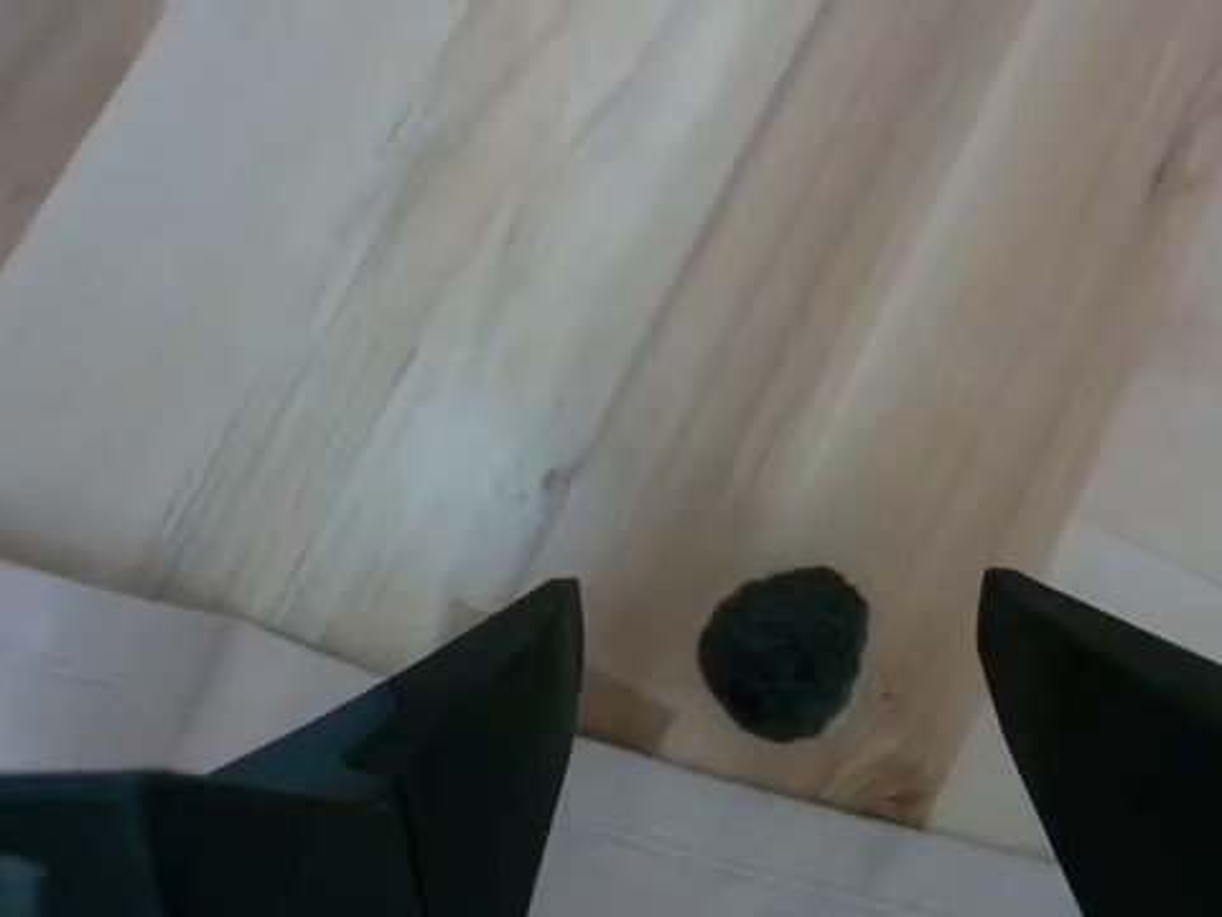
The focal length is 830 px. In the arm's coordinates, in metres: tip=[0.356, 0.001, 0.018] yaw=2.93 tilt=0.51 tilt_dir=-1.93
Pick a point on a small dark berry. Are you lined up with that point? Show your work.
Small dark berry: pixel (787, 653)
Spot straight below the gripper: (765, 609)
Offset right in the picture ≈ 0.002 m
Offset up in the picture ≈ -0.006 m
Picture right, in the arm's axes = (cos(yaw), sin(yaw)) = (cos(2.93), sin(2.93)) = (-0.978, 0.210)
Picture up, in the arm's axes = (-sin(yaw), cos(yaw)) = (-0.210, -0.978)
Move = offset right × picture right + offset up × picture up = 0.002 × (-0.978, 0.210) + (-0.006) × (-0.210, -0.978) = (-0.001, 0.006) m
Target = tip + move = (0.356, 0.001) + (-0.001, 0.006) = (0.355, 0.007) m
Distance to move = √((-0.001)² + 0.006²) = 0.006 m
Lined up (within 0.02 m)? 0.006 < 0.02, so yes
